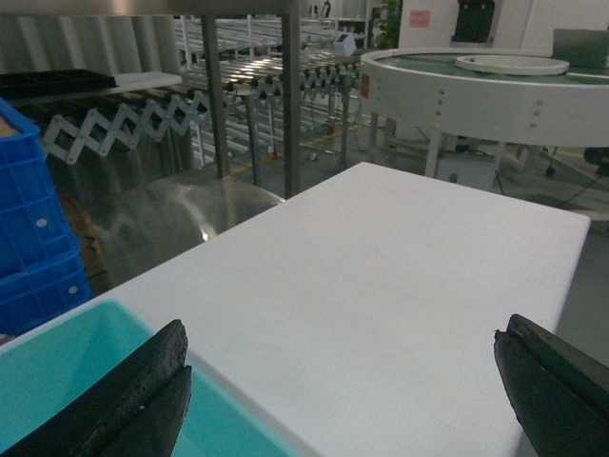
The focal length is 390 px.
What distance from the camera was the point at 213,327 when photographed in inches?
18.04

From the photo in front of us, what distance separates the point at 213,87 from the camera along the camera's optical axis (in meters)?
1.361

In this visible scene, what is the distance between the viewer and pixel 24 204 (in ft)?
1.481

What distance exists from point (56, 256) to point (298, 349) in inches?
13.36

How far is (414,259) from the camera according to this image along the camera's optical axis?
1.942ft

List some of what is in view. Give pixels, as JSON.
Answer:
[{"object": "blue box", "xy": [57, 381]}]

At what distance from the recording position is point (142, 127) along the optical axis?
57.78 inches

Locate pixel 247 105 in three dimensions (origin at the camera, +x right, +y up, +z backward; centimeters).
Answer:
(-30.7, 63.5, -181.7)

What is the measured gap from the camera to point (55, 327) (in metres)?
0.314

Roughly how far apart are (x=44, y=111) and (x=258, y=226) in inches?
41.35

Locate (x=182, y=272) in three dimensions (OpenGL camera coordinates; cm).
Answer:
(-18.8, -4.8, -55.5)

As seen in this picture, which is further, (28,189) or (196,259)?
(196,259)

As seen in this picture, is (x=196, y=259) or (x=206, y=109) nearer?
(x=196, y=259)

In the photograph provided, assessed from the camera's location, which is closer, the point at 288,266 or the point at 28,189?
the point at 28,189

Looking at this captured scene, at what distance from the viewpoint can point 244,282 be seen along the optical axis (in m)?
0.536

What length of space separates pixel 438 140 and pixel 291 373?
5.080ft

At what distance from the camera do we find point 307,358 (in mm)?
418

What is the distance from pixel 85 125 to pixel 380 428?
139.2cm
